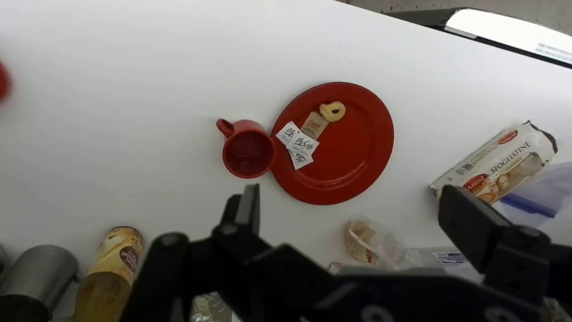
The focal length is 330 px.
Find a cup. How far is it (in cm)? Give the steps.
Location: (248, 154)
Opposite edges: (242, 120), (252, 178)
Apparent size = sqrt((252 - 242)^2 + (178 - 120)^2) = 59 px
Actual size ≈ 10.8 cm
Depth = focal length * actual size / apparent size = 330 * 10.8 / 59 = 60.4 cm
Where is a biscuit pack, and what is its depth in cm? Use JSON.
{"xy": [495, 163], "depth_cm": 66.7}
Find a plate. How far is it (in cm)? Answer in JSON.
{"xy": [358, 151], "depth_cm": 67.0}
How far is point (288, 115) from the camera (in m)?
0.604
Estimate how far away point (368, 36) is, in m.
0.595
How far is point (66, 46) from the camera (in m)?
0.513
